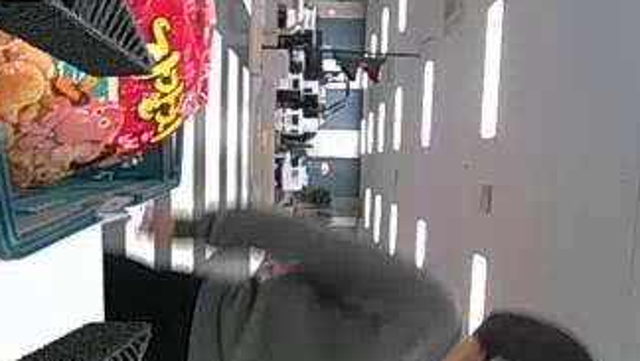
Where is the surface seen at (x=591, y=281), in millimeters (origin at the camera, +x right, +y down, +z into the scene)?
(1602, 597, 2517)

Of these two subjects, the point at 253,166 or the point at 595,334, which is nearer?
the point at 595,334

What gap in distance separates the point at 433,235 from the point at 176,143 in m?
5.77

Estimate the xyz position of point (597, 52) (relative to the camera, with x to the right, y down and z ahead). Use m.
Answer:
(1.660, -0.769, 2.611)

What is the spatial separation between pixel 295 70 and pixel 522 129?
6.34 metres

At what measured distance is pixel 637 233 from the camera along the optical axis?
2195 millimetres

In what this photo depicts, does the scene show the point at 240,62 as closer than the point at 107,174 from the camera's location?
No

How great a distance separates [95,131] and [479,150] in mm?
4459

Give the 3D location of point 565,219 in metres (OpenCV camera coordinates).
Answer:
(1.615, 0.261, 2.823)

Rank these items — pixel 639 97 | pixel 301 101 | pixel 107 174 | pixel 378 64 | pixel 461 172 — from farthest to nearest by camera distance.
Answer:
pixel 301 101 → pixel 378 64 → pixel 461 172 → pixel 639 97 → pixel 107 174

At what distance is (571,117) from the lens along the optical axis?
2.83 metres

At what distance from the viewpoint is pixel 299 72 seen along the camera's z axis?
9195 millimetres

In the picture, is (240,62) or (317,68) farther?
(317,68)

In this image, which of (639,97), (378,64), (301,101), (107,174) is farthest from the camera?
(301,101)

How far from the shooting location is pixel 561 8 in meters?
3.04

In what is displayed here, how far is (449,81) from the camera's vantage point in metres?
5.50

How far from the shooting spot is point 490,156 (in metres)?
4.12

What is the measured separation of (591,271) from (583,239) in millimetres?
202

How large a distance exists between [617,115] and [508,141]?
1.35 m

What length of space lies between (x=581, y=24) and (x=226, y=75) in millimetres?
3354

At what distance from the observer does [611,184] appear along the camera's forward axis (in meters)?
2.41

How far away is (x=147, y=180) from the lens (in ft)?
1.57

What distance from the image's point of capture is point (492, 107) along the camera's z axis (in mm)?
4062
